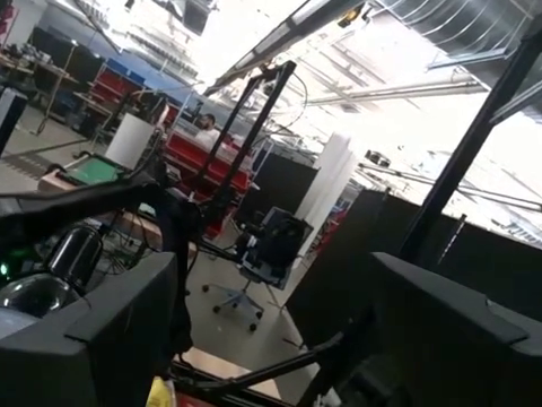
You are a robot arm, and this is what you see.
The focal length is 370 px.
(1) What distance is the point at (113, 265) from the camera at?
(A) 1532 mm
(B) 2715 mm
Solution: (B) 2715 mm
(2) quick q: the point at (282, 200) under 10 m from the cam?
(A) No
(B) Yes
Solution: (B) Yes
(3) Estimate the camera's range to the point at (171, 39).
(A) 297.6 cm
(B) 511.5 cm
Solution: (B) 511.5 cm
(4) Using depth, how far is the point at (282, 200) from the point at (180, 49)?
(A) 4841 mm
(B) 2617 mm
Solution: (B) 2617 mm
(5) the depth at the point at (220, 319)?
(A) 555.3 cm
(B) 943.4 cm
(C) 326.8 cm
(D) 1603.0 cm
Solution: (C) 326.8 cm
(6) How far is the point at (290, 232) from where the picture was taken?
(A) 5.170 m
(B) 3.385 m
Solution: (B) 3.385 m
